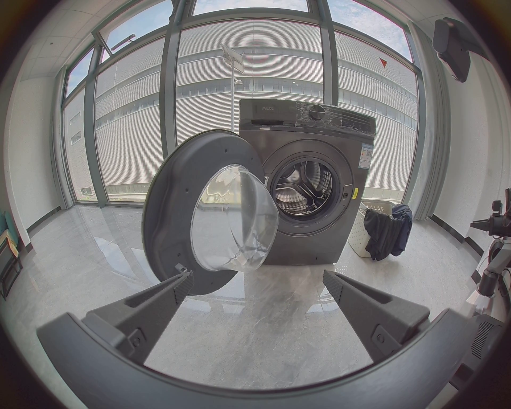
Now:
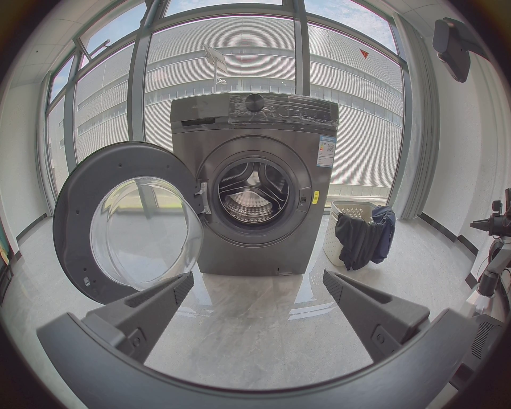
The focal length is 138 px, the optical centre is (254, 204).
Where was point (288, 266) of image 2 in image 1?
[323, 256]
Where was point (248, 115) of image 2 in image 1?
[311, 122]
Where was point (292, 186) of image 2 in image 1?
[338, 183]
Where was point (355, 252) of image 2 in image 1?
[380, 243]
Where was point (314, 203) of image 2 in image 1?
[353, 198]
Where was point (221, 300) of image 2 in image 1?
[267, 287]
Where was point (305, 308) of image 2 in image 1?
hidden
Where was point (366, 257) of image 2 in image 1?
[387, 249]
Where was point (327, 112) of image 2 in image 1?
[368, 125]
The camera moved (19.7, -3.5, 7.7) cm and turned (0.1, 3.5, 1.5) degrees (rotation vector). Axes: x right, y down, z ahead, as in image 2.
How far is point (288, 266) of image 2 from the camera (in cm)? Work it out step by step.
In image 1: (323, 256)
Lens distortion: too large to triangulate
Depth by eye ≈ 67.6 cm
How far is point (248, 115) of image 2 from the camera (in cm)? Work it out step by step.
In image 1: (311, 122)
Lens distortion: too large to triangulate
Depth by eye ≈ 38.6 cm
